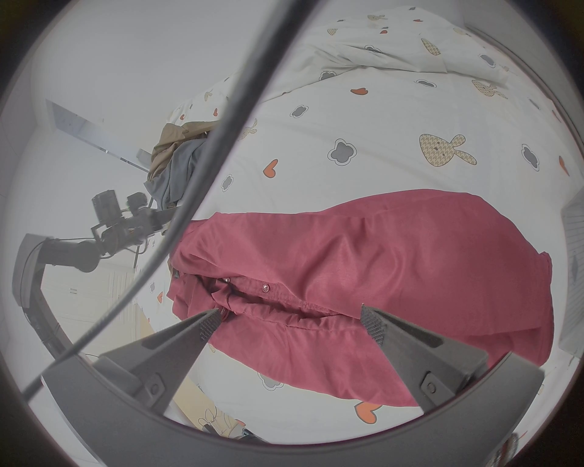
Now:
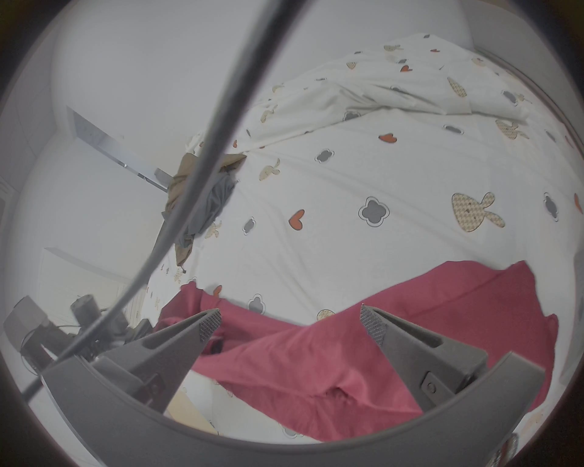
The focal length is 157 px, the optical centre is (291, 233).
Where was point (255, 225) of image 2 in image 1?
[233, 181]
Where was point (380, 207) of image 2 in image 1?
[348, 148]
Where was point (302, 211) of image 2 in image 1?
[276, 160]
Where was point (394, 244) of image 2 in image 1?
[361, 178]
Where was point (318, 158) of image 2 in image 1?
[293, 114]
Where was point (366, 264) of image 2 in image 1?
[333, 198]
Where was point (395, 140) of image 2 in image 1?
[366, 92]
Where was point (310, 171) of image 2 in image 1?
[284, 125]
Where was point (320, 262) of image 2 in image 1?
[290, 202]
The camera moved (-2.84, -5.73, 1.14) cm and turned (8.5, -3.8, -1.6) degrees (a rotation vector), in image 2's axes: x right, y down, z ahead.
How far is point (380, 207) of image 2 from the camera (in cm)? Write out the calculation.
Match in image 1: (348, 148)
Lens distortion: too large to triangulate
Depth by eye: about 21.9 cm
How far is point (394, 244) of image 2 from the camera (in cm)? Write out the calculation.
Match in image 1: (361, 178)
Lens distortion: too large to triangulate
Depth by eye: about 18.9 cm
